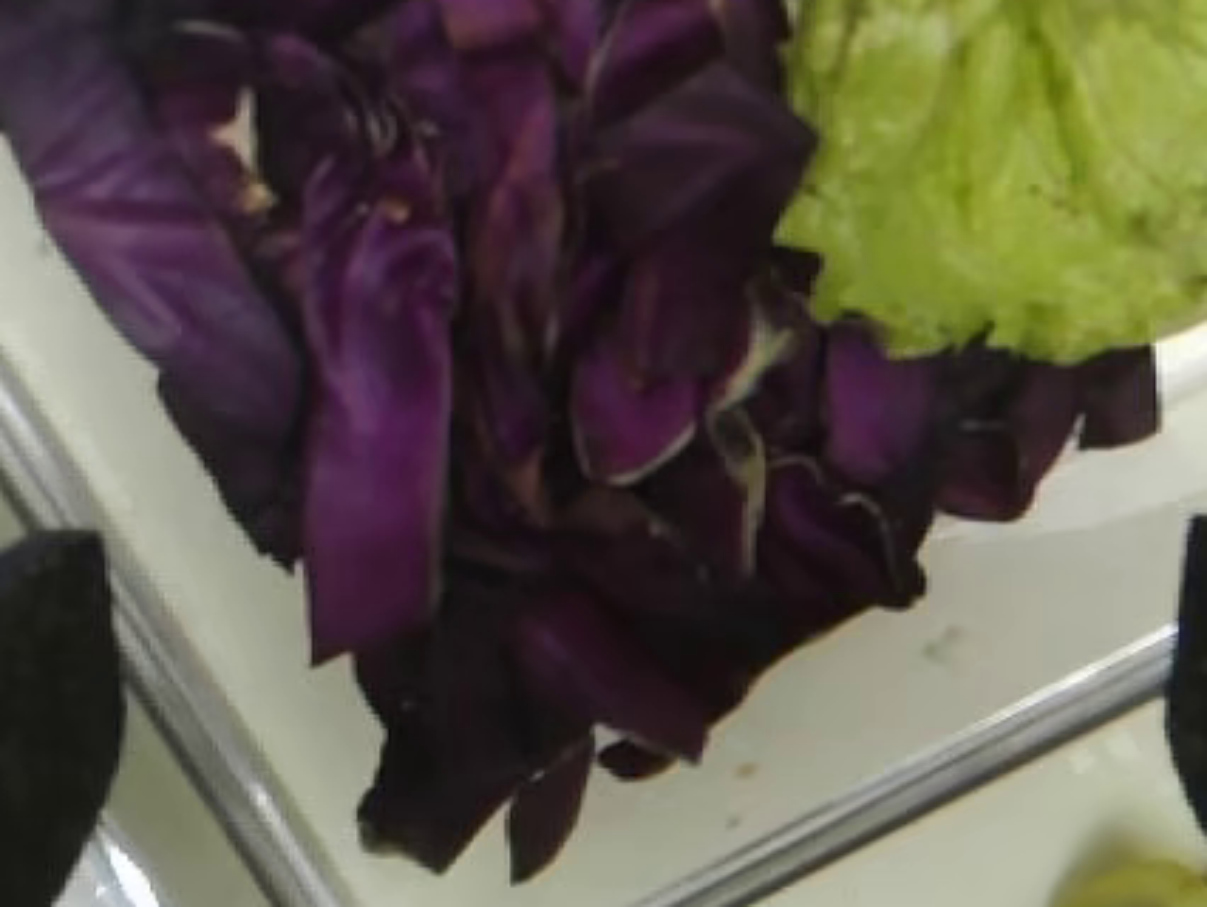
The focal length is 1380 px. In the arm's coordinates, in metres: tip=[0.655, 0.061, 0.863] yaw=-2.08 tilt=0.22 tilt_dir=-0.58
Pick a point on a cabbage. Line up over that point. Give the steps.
Cabbage: pixel (497, 392)
Spot straight below the gripper: (637, 469)
Offset right in the picture: about -0.017 m
Offset up in the picture: about 0.011 m
Picture right, in the arm's axes = (cos(yaw), sin(yaw)) = (cos(-2.08), sin(-2.08)) = (-0.487, -0.873)
Picture up, in the arm's axes = (-sin(yaw), cos(yaw)) = (0.873, -0.487)
Move = offset right * picture right + offset up * picture up = -0.017 * (-0.487, -0.873) + 0.011 * (0.873, -0.487) = (0.018, 0.009) m
Goal = tip + move = (0.655, 0.061) + (0.018, 0.009) = (0.673, 0.070) m
Length of the move = sqrt(0.018^2 + 0.009^2) = 0.02012 m
Lined up already (within 0.02 m)? 0.02012 >= 0.02, so no
